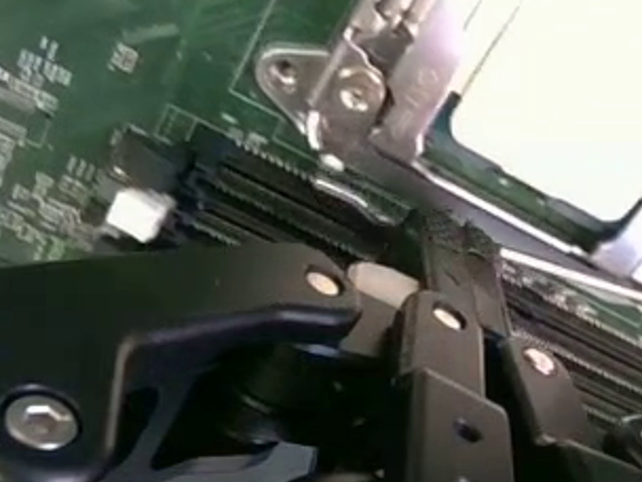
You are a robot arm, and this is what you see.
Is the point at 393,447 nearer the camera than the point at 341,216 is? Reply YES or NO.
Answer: YES
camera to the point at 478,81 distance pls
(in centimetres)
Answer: roughly 14 centimetres
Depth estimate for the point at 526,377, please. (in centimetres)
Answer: roughly 12 centimetres
